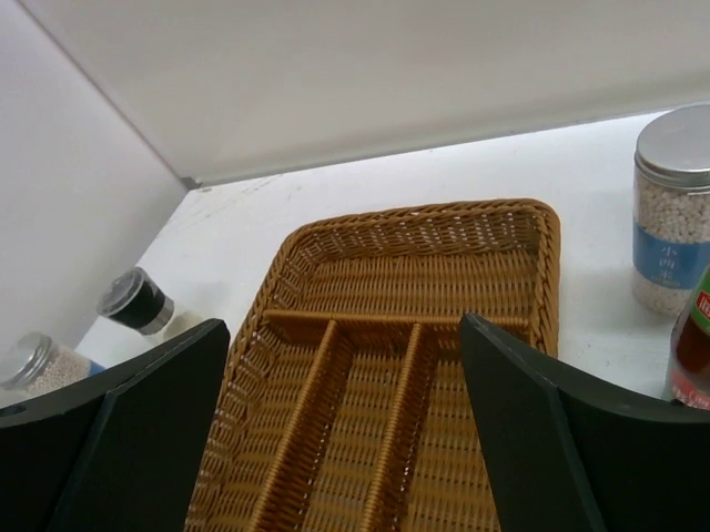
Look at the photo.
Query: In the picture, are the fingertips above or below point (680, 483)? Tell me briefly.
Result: In the picture, the fingertips are above point (680, 483).
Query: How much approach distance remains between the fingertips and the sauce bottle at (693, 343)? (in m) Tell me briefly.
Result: About 0.025 m, forward only.
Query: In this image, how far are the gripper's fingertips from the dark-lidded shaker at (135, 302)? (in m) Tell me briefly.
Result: I estimate 0.370 m.
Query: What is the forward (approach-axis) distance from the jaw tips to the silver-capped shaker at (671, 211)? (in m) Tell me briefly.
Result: 0.110 m.
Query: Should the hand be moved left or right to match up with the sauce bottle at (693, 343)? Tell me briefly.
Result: Pretty sure it's right.
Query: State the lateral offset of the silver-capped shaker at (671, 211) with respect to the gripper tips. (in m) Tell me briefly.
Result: Something like 0.194 m to the right.
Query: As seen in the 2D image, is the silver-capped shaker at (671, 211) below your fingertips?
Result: No.
